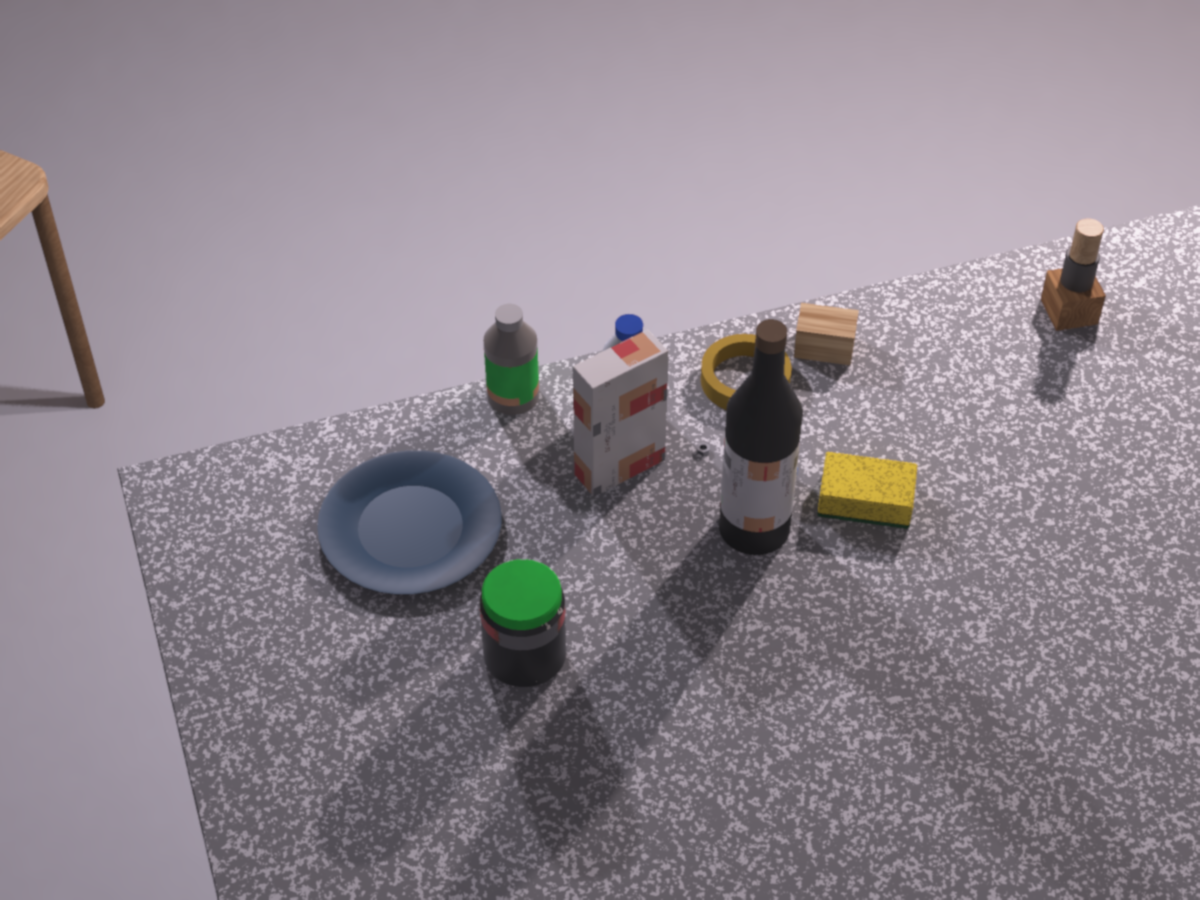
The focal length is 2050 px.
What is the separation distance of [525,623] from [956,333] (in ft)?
2.275

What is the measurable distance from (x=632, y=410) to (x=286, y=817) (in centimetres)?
54.6

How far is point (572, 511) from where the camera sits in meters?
2.193

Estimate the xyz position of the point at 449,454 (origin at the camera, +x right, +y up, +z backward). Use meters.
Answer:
(-0.165, -0.005, -2.245)

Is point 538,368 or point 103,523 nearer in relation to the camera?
point 538,368

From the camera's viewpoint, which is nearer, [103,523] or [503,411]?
[503,411]

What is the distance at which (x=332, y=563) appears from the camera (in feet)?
6.990

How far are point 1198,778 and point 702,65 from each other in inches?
79.54

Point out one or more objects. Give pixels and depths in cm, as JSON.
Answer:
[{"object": "sponge", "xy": [867, 490], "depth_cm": 216.3}, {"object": "block", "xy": [825, 333], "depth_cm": 230.0}]

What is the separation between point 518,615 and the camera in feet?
6.452

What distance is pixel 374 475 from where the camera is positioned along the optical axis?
7.256ft

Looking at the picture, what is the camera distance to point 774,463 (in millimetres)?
2042

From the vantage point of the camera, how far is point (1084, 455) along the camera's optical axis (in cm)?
224.2

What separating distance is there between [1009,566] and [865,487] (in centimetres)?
17.0

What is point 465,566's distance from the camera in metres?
2.129

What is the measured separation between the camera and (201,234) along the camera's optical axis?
3.402 metres

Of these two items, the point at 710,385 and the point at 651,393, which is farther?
the point at 710,385

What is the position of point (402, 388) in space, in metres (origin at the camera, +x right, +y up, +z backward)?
(-0.306, 0.095, -3.177)
